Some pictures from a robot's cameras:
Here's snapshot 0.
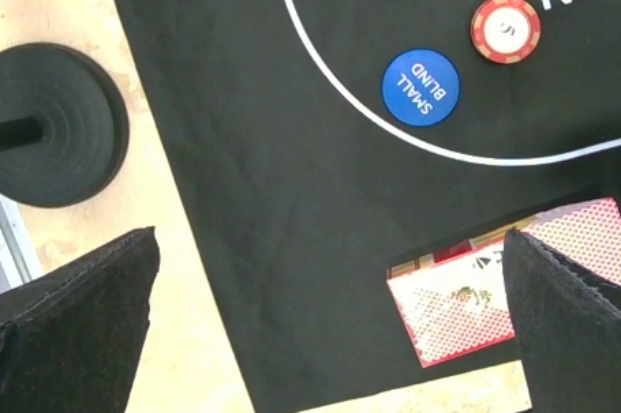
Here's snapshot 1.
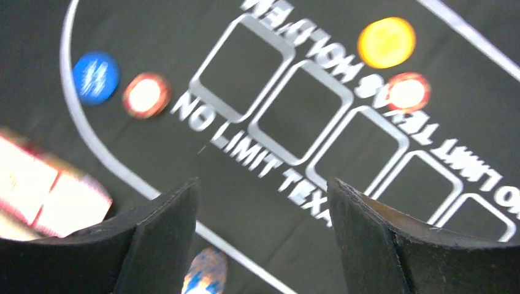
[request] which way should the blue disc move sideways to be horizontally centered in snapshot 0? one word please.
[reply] left
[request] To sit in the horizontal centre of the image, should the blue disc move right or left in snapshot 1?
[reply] right
